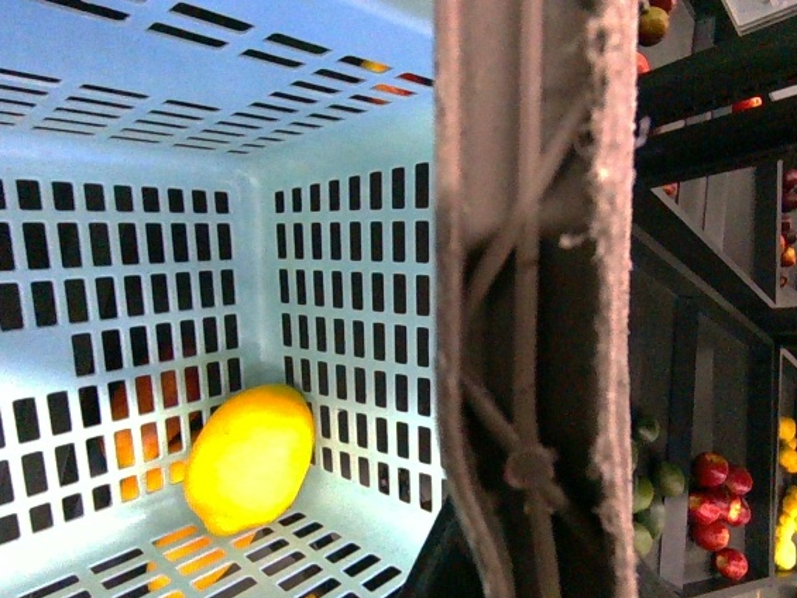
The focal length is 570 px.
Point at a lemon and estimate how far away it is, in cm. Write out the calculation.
Pixel: (251, 459)
Edges: (213, 534), (287, 385)
Size in the image = √((287 - 213)² + (534 - 385)²) = 166 px
Real size ≈ 8.8 cm
Depth = focal length · real size / size in the image = 570 · 8.8 / 166 = 30.2 cm
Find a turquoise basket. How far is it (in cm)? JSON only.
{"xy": [127, 168], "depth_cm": 27.8}
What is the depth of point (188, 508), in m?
0.317
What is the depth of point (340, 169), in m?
0.282
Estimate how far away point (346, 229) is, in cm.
29.0
